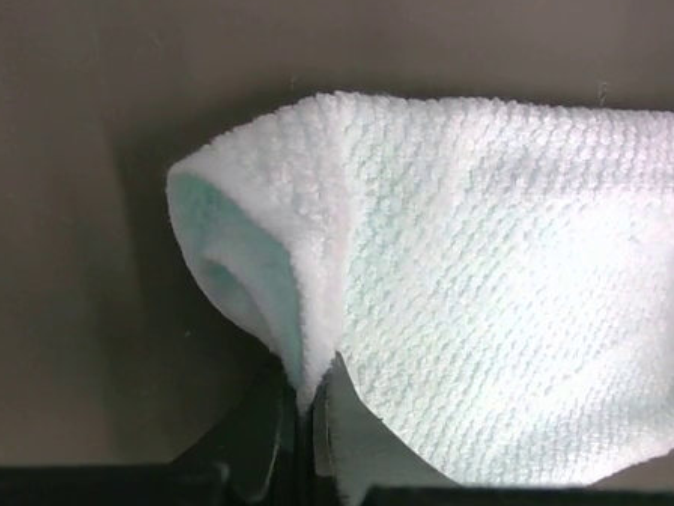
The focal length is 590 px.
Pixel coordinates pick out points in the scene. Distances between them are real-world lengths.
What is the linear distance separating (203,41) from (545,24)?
0.10 metres

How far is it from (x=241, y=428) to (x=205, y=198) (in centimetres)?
4.9

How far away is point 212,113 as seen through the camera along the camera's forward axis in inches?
4.98

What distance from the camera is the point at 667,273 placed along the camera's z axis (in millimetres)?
205

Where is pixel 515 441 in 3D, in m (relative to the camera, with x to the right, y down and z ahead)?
(0.055, 0.059, 0.182)

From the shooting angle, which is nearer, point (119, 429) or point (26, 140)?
point (26, 140)

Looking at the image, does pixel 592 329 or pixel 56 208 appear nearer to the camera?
pixel 56 208

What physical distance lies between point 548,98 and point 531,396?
3.52 inches

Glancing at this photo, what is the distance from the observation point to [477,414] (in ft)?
0.56

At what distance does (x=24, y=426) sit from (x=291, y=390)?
0.06m

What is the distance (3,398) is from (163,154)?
2.41 inches

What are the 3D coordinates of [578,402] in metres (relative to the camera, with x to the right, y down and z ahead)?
(0.080, 0.050, 0.195)

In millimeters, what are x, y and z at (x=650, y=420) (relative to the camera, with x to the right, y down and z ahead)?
(114, 61, 216)

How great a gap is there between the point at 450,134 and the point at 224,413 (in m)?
0.09

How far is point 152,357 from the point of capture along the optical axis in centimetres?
13.2

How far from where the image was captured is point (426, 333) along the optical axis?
156 mm

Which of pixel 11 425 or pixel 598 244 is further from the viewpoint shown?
pixel 598 244

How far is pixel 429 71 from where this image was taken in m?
0.15

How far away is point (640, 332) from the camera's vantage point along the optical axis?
0.20 meters

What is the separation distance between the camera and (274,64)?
0.13 meters

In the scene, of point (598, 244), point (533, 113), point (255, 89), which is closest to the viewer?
point (255, 89)

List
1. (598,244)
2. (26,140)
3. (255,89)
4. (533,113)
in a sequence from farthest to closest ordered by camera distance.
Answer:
(598,244), (533,113), (255,89), (26,140)

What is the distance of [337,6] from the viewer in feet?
0.45
